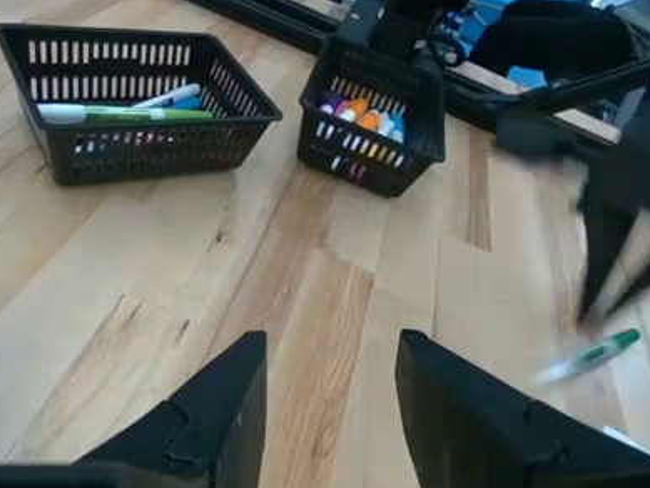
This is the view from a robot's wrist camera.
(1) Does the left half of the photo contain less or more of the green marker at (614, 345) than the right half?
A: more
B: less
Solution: B
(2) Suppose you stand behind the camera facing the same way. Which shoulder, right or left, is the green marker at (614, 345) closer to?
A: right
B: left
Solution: A
